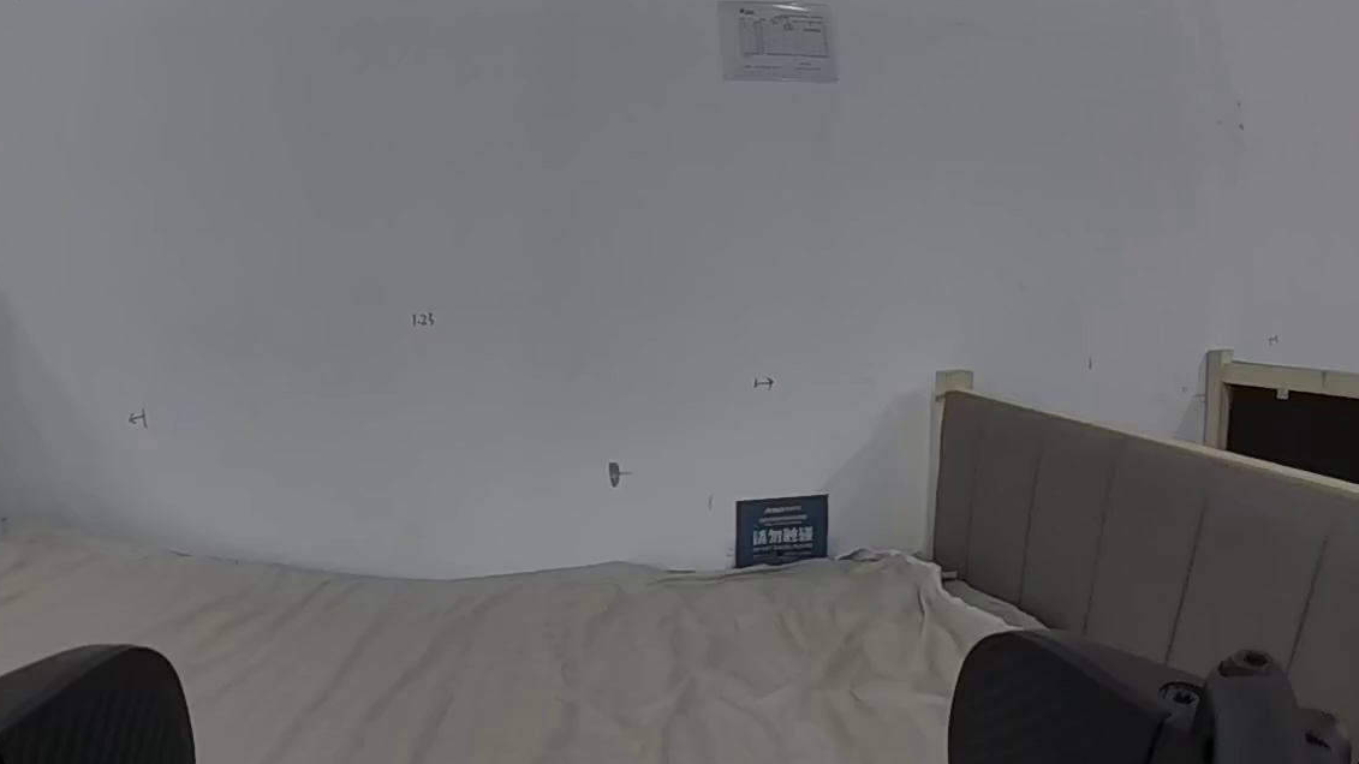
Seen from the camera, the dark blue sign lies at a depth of 118 cm.
